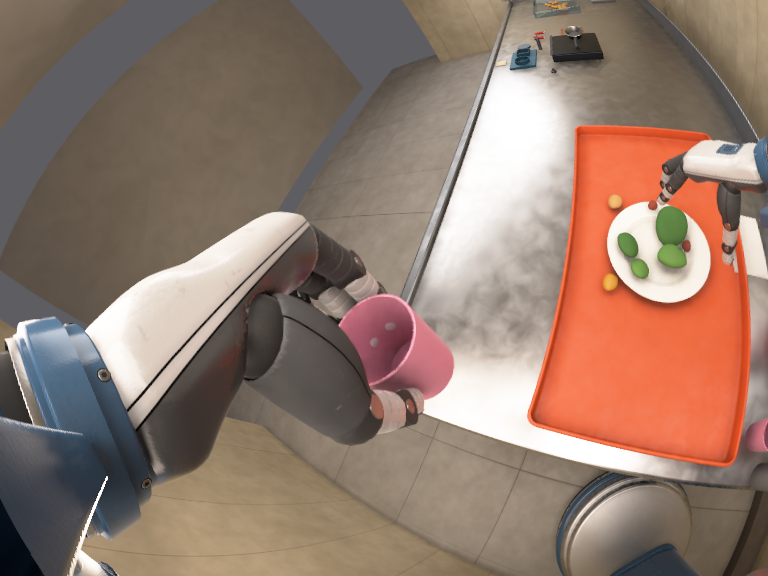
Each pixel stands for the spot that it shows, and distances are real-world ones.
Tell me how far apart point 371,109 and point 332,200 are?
1895 mm

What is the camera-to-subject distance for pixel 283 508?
3.572ft

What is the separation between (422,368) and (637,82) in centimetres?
141.3

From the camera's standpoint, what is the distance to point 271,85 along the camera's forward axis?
3.50m

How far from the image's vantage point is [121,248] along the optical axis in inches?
96.16

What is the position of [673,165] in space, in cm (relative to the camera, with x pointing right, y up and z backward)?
(46.8, 19.8, -31.0)

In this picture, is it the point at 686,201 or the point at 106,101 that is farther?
the point at 106,101

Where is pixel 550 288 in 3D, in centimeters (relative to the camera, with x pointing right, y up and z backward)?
(39.7, -0.1, -65.8)

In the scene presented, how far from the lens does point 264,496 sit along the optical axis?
44.14 inches

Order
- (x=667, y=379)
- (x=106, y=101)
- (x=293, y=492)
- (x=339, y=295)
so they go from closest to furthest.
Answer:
(x=339, y=295)
(x=667, y=379)
(x=293, y=492)
(x=106, y=101)

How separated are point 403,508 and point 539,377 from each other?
4.362 feet

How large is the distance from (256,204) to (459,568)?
13.676 ft

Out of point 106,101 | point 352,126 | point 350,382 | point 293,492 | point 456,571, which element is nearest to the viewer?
point 350,382

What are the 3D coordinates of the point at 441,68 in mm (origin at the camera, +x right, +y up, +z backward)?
(831, 3172, -3596)

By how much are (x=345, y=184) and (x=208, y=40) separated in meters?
2.87

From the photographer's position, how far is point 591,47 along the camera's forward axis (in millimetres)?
888

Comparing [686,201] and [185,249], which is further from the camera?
[185,249]

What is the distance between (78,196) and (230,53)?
2638mm

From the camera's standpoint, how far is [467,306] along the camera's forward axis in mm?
764

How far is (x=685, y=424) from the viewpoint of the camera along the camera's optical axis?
0.34m

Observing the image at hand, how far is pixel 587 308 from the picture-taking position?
1.895ft

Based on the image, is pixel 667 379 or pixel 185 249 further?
pixel 185 249

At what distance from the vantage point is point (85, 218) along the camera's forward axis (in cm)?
205.7
